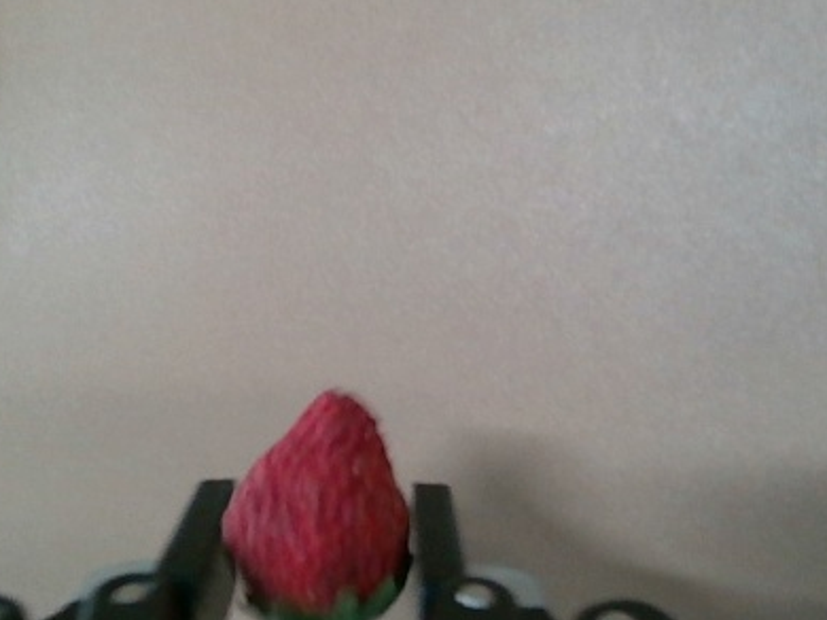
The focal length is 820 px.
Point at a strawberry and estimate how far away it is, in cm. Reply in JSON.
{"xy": [317, 514], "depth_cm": 12.1}
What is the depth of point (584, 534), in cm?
17.6
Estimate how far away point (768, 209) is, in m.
0.163
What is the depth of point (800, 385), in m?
0.157
